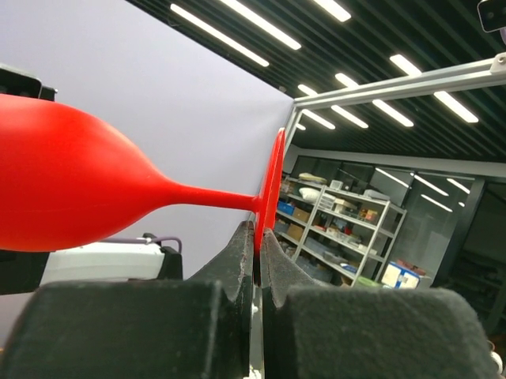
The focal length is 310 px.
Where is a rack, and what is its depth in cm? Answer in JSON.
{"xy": [378, 229], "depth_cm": 432.7}
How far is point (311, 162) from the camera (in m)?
6.414
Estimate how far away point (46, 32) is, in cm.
69.4
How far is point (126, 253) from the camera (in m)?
0.467
